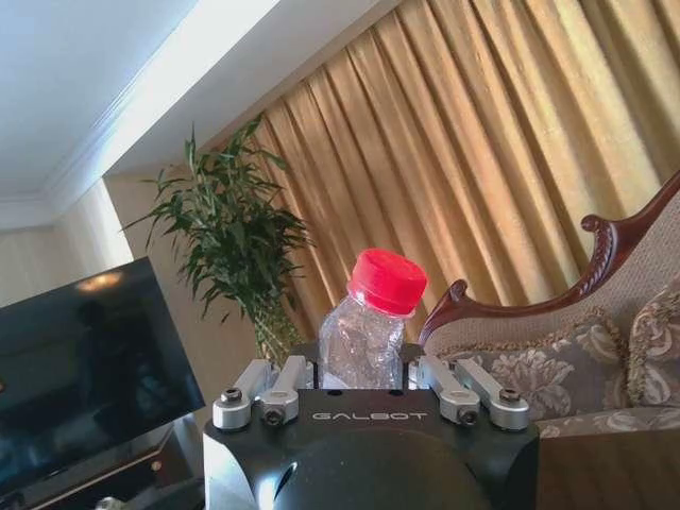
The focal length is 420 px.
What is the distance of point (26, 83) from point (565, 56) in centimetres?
249.2

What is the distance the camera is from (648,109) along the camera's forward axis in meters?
1.770

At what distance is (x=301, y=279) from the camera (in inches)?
115.59

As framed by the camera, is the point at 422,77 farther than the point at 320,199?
No

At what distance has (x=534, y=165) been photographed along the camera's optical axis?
202.9 cm

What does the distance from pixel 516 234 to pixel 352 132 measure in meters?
1.128

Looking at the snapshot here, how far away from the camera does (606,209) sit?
1.886 meters

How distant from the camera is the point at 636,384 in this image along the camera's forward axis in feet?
4.040

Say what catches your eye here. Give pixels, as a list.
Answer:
- cap (388, 281)

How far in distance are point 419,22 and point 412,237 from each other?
116.5 centimetres

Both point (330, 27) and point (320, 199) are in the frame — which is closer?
point (330, 27)

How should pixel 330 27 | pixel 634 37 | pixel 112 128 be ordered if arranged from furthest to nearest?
pixel 112 128 > pixel 330 27 > pixel 634 37

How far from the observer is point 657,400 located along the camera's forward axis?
1.185 meters

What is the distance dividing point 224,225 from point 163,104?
741 millimetres

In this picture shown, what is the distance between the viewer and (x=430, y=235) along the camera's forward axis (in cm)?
240.1

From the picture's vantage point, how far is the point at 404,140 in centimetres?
236.9

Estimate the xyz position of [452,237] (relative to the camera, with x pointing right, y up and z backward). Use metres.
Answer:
(0.649, 0.111, -2.309)

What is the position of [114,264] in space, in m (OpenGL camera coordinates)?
(-1.470, -0.044, -2.746)
